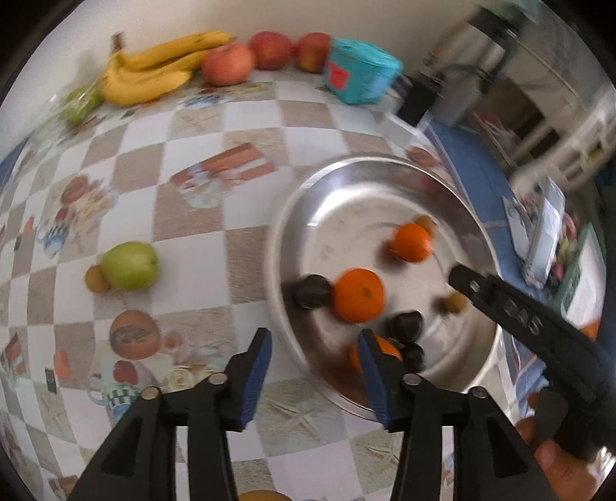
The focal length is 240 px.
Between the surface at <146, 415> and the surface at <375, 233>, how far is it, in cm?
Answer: Roughly 21.2 cm.
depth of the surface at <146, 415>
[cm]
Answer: The surface at <146, 415> sits about 5.0 cm away.
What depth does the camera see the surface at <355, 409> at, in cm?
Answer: Depth: 13.3 cm.
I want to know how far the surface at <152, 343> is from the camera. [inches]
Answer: Roughly 5.7 in.
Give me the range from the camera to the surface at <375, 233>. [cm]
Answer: Close to 21.2 cm.
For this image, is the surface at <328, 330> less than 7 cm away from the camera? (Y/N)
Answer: N
